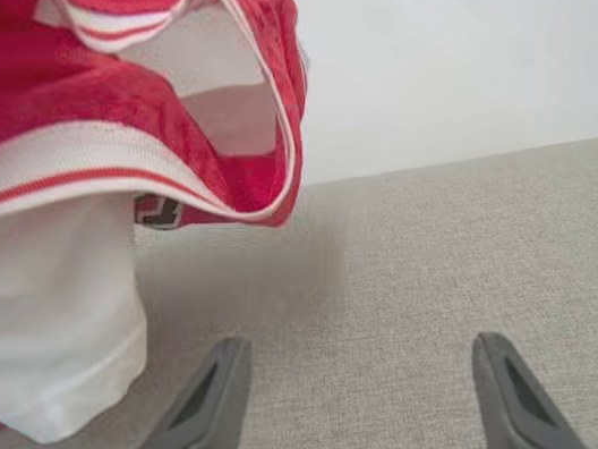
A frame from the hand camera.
<question>From pixel [312, 429], how far is pixel [469, 242]? In cm, please.</question>
<answer>~16.2 cm.</answer>
<question>If I'm looking through this camera, how far away is pixel [453, 307]? In cm, please.</question>
<answer>~26.9 cm.</answer>
<question>depth of pixel [164, 324]
In cm, please.</question>
<answer>~30.8 cm.</answer>
<question>Who's farther from the camera here, pixel [274, 374] or pixel [197, 319]?</question>
<answer>Pixel [197, 319].</answer>
<question>Compared with pixel [469, 242], is pixel [447, 13] farther from the camera?</question>
<answer>Yes.</answer>
<question>In the actual world, pixel [453, 307] is how far from pixel [274, 374]? In cm, please.</question>
<answer>~9.5 cm.</answer>
<question>How far does pixel [197, 319] sit from pixel [447, 13]? In cm, please.</question>
<answer>~45.3 cm.</answer>
